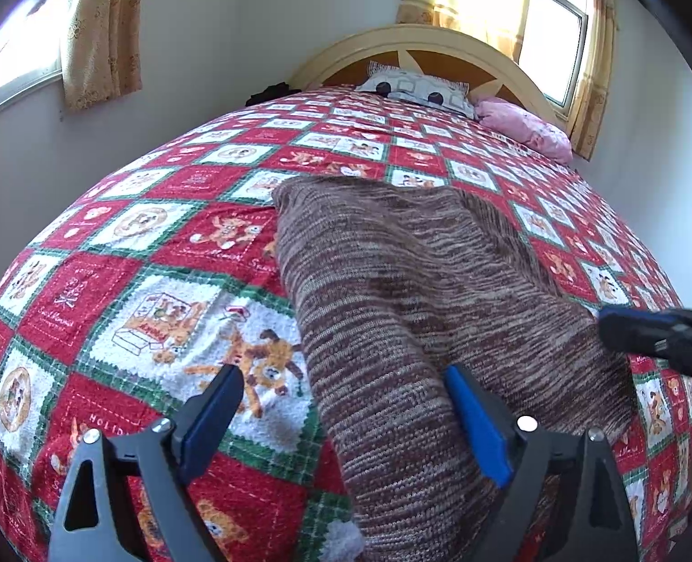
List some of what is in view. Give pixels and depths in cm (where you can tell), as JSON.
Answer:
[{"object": "brown striped knit garment", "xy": [422, 300], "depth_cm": 12.3}, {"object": "patterned grey pillow", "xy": [413, 90], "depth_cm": 115.5}, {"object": "curved headboard", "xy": [422, 38]}, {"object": "pink pillow", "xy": [527, 126], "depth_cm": 103.8}]

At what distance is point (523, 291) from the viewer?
15.2 cm

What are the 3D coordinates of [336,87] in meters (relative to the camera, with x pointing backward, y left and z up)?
(-1.313, 0.051, 1.120)

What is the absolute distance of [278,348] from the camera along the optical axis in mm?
140

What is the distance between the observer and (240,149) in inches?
13.79

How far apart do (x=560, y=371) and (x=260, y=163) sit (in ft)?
1.20

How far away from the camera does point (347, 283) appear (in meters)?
0.12

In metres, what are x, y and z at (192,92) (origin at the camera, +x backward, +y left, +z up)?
(-1.139, 0.875, 1.105)

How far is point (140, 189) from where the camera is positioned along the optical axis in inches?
9.77

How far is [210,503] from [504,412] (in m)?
0.12

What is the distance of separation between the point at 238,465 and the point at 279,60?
79.72 inches

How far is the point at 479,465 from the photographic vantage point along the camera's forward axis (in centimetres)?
6.5

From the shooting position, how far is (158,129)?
3.299 feet

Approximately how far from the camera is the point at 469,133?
783 millimetres

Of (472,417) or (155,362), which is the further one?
(155,362)

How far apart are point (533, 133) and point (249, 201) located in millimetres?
1497

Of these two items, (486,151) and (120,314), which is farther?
(486,151)

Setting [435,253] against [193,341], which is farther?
[435,253]
